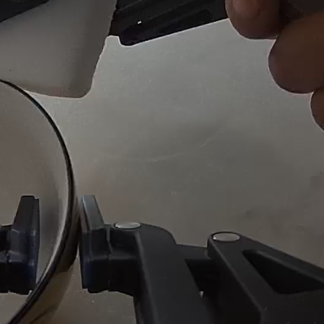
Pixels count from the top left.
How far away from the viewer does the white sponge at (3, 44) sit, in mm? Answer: 149 millimetres
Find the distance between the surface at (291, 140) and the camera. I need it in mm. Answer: 224 millimetres
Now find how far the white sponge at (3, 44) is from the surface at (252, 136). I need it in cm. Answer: 13.0 centimetres
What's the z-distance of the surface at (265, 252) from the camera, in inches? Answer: 3.7 inches
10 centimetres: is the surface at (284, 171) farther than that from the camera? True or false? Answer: true
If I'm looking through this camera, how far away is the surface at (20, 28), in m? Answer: 0.148 metres
